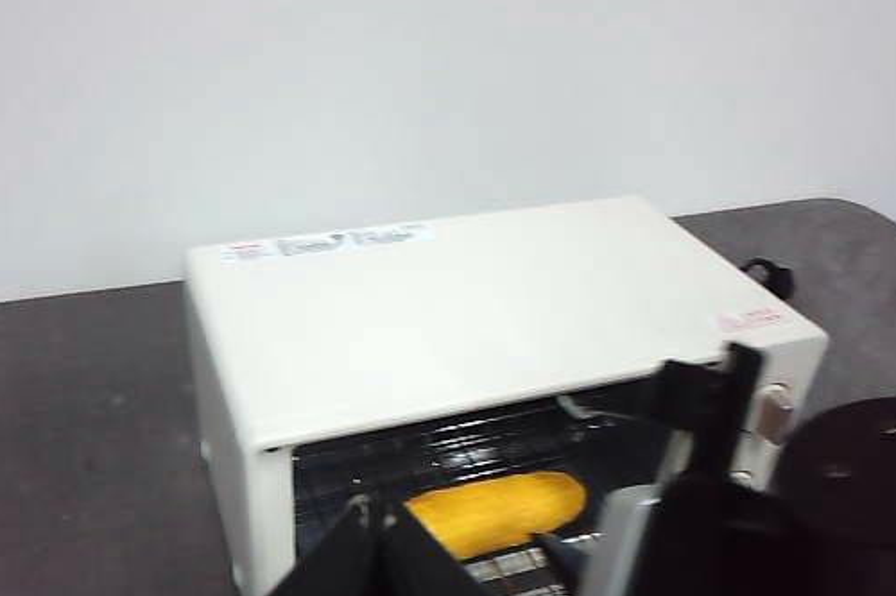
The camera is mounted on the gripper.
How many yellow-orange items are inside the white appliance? There is one yellow-orange item inside it.
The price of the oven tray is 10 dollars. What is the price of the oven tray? The oven tray costs 10 dollars.
After going 40 centimeters forward, am I still short of the corn at (493, 514)? True or false? False.
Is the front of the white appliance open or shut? Open
Identify whether the corn at (493, 514) is left or right of the gripper in the image. Right.
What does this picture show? A white toaster oven sits open on a dark grey table against a pale wall, with a yellow-orange item inside and black gripper parts in front.
